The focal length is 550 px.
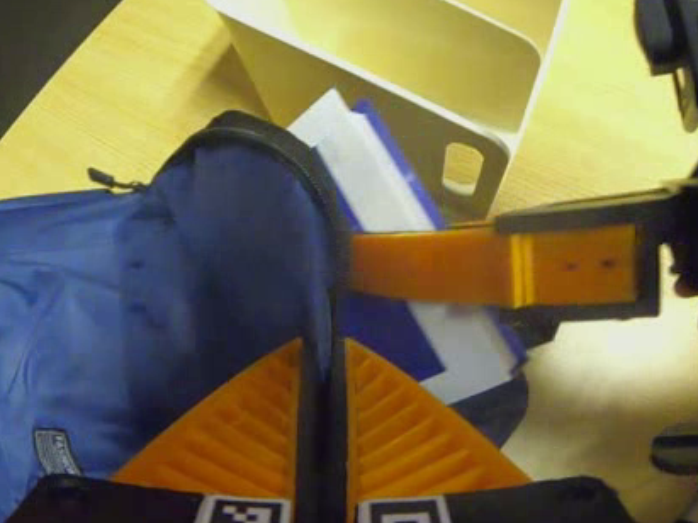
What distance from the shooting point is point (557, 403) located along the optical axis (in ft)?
1.32

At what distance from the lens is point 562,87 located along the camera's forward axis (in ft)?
1.56

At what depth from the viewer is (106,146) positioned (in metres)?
0.49

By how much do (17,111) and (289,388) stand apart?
1.796 feet

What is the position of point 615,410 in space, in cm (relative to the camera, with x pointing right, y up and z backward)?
(21.5, -15.1, -39.7)

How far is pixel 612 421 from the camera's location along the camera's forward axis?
1.294ft

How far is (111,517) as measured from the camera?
7.4cm

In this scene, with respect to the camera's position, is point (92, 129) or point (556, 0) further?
point (92, 129)

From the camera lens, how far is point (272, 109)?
1.522ft

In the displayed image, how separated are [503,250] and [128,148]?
0.43m

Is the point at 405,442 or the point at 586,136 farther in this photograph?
the point at 586,136

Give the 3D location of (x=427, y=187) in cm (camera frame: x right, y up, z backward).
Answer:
(6.7, 7.0, -45.5)

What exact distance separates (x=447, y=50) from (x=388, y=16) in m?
0.06

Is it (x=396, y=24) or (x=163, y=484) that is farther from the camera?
(x=396, y=24)

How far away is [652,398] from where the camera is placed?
0.39m

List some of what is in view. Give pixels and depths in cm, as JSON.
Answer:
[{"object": "table", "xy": [106, 90], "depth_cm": 51.0}]

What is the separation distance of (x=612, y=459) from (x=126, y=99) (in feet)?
1.97

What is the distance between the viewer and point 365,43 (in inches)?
17.10
